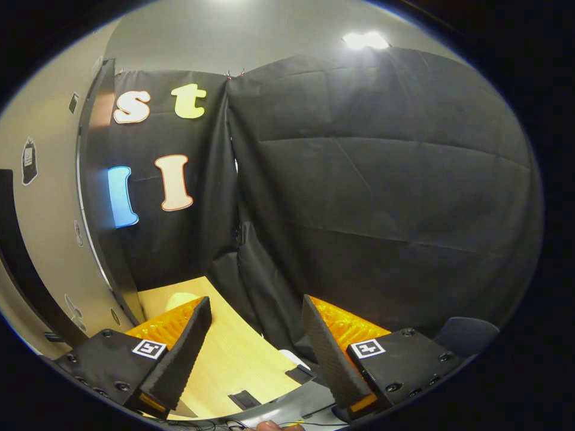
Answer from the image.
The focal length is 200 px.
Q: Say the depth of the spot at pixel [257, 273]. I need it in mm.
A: 853 mm
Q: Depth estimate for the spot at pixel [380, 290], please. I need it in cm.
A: 56.0 cm
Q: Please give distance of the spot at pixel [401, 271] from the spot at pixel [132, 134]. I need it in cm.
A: 119.3 cm
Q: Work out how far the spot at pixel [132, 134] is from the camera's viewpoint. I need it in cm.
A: 55.2 cm
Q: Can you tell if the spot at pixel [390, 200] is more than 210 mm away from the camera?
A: yes
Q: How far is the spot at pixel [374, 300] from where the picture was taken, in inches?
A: 22.6 in
